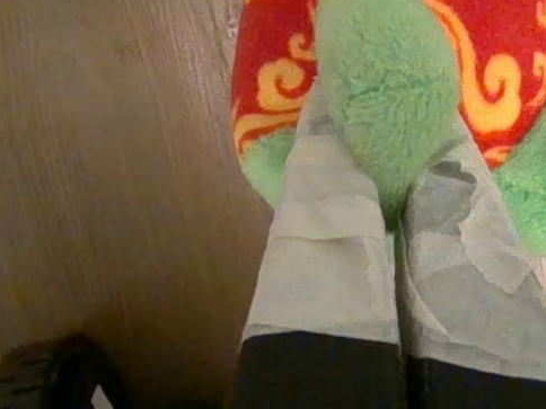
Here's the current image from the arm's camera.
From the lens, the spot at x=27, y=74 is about 58.6 centimeters away.
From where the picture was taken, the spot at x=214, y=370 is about 68.2 centimeters away.
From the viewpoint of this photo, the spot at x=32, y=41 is 57.3 centimeters away.
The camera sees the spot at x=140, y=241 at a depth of 63.8 centimeters.
